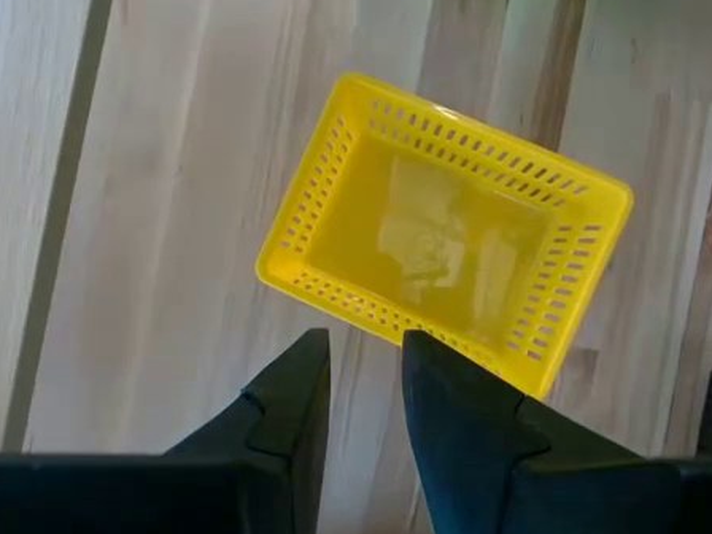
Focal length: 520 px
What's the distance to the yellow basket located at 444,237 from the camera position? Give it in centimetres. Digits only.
30.7
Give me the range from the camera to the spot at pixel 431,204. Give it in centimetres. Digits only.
30.7
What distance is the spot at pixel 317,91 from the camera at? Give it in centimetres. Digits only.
31.1
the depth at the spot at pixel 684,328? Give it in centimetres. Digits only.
30.3
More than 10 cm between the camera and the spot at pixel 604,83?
yes
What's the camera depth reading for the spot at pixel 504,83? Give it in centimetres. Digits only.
30.9
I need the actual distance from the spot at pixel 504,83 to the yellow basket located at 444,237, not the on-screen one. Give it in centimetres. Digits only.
9.8
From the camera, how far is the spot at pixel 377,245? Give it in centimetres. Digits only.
30.7
